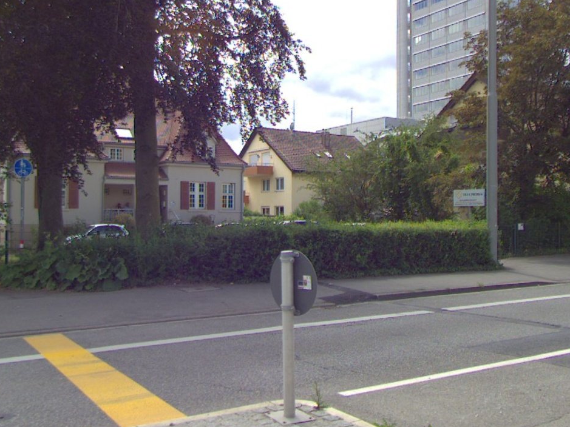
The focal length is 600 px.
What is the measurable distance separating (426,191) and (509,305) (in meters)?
21.8

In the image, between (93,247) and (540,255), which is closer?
(93,247)

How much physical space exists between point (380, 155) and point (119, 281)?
24020 millimetres

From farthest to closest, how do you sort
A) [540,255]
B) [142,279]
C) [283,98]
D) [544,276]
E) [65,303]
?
[540,255], [283,98], [544,276], [142,279], [65,303]

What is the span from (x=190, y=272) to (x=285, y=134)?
51315mm

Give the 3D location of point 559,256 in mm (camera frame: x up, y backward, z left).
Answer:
(-1324, -20133, -8905)

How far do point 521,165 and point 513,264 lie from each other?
760cm

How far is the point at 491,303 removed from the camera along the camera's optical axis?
33.6 feet

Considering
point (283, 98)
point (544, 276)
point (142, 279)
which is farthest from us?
point (283, 98)

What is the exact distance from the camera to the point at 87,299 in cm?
1002

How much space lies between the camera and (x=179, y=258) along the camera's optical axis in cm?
1264

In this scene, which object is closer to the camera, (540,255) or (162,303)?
(162,303)

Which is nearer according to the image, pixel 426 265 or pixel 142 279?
pixel 142 279

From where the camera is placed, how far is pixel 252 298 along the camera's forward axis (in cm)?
1070

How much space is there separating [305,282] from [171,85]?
11.9 meters

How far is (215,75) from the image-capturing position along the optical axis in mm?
16967

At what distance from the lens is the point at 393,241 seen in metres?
15.1

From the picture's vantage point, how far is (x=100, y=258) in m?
12.1

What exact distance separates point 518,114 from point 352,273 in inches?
448

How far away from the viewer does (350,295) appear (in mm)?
11438

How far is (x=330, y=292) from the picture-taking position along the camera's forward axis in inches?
453

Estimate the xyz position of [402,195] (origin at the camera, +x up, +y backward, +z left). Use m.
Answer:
(0.95, -32.19, -6.20)

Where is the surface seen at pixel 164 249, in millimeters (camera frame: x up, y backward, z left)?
(-736, -12626, 2592)
